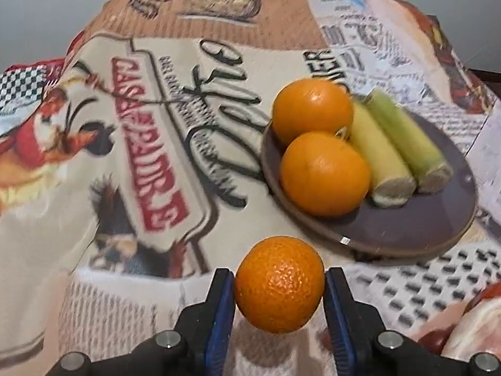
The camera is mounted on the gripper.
**Is the 1.7cm opening of the gripper too small for the small orange @ (278, 287)? Answer yes or no.**
yes

**If the small orange @ (278, 287) stays put, which way does the dark round plate @ (429, 224) go to reach it, right or left?**
left

**Pretend the robot grabs the dark round plate @ (429, 224) and brings it to the newspaper-print cloth @ (75, 232). Does the gripper carry it left or right in the frame?**
left

